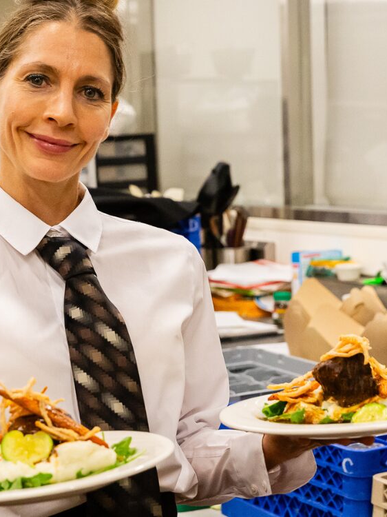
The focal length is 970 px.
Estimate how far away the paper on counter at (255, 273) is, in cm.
387.3
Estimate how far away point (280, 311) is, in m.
3.49
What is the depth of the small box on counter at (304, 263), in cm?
362.9
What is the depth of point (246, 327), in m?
3.17
